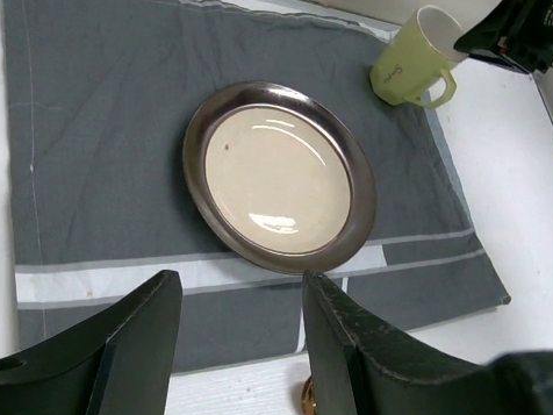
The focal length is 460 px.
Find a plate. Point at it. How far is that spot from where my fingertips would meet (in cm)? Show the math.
Where the fingertips would meet: at (238, 278), depth ≈ 14.9 cm
Plate: at (280, 180), depth ≈ 49.0 cm
Ahead = object depth - fingertip depth = 49.0 - 14.9 = 34.1 cm
Right of the fingertips ≈ 3.2 cm
Down from the fingertips ≈ -6.8 cm
Straight-line distance = sqrt(ahead^2 + right^2 + down^2) = sqrt(34.1^2 + 3.2^2 + (-6.8)^2) = 34.9 cm
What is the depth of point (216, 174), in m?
0.458
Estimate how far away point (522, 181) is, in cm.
68.8
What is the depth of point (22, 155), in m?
0.393
